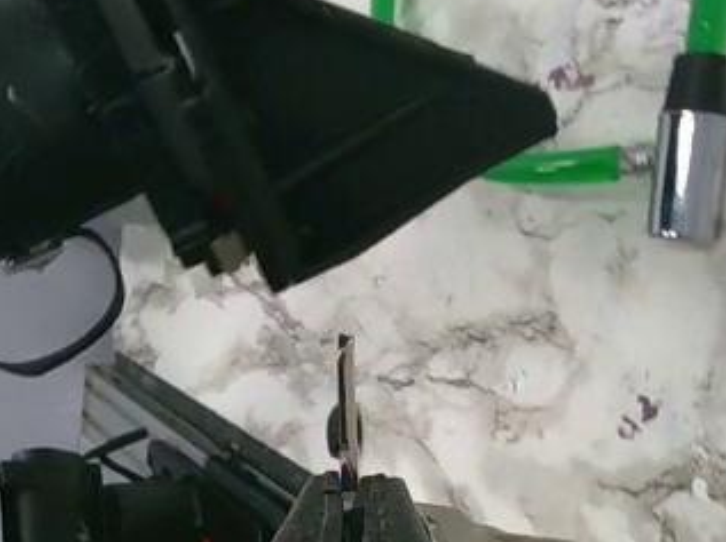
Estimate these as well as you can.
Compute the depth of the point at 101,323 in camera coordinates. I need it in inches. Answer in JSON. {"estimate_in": 32.0}
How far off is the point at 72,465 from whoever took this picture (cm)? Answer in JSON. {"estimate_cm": 55.2}
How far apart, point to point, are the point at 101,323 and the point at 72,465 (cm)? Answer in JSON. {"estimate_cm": 27.6}
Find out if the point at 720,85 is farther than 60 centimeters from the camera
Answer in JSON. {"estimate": false}
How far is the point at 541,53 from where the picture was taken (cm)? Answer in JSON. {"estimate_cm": 36.9}
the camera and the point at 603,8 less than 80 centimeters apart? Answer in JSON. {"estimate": true}
